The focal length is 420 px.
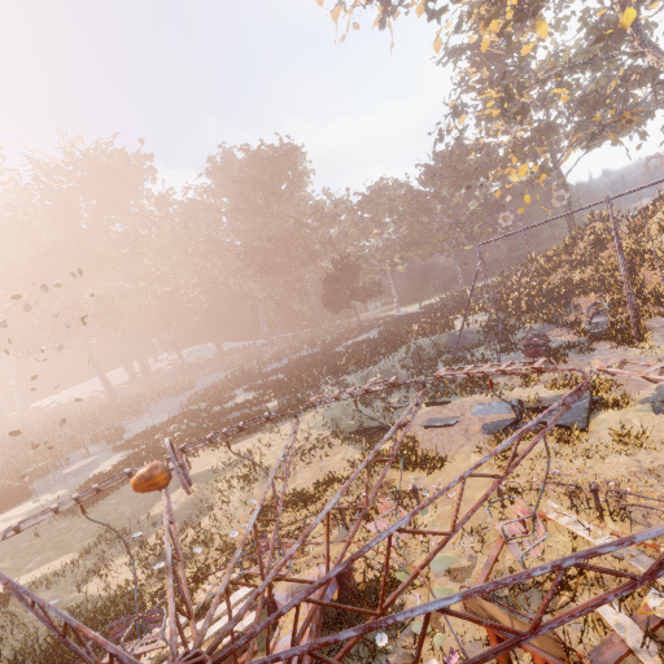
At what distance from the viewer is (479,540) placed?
8012 mm

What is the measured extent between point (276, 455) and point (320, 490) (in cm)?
440

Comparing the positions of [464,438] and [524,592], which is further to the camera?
[464,438]

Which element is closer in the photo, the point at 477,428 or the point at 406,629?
the point at 406,629

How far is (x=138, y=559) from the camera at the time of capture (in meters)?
11.9

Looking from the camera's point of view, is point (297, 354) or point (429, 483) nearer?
point (429, 483)

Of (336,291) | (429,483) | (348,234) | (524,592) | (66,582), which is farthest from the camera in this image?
(348,234)

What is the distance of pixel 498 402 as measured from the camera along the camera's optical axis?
1556cm

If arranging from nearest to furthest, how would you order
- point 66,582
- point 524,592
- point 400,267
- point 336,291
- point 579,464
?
point 524,592, point 579,464, point 66,582, point 336,291, point 400,267

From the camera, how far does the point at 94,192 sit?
2424 inches

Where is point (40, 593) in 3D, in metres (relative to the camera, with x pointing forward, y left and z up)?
(11.91, 8.21, -7.46)

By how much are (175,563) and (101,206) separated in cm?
5783

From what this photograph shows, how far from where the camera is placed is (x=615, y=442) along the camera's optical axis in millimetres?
10117

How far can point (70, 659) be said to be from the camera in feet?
26.7

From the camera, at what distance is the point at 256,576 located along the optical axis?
977 centimetres

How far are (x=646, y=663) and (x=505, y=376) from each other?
15.2 metres

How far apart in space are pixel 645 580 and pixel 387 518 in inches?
330

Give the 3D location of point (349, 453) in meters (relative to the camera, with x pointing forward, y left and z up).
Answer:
(15.15, -0.70, -4.55)

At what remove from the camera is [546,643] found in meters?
4.62

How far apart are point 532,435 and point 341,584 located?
23.6ft

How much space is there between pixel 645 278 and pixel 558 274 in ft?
34.3

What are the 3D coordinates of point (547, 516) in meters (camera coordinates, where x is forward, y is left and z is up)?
(7.07, -3.96, -3.38)

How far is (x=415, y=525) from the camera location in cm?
913
